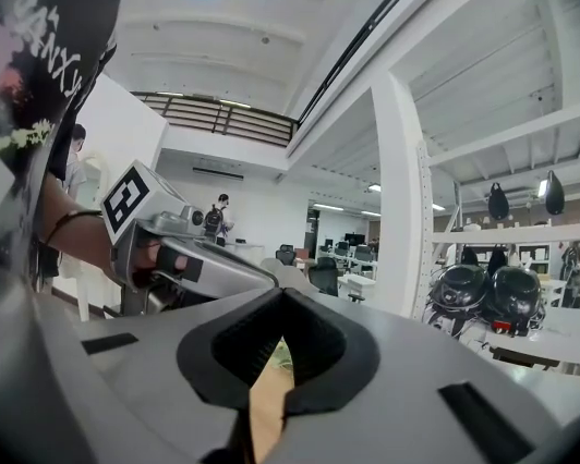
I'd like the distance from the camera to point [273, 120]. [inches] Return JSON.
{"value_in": 121.5}
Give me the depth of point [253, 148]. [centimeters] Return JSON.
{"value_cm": 290.9}
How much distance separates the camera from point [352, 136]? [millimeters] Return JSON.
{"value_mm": 2097}
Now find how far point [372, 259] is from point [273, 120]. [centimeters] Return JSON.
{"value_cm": 422.4}
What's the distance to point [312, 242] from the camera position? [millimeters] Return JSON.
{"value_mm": 5655}
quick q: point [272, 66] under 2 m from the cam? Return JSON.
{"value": false}
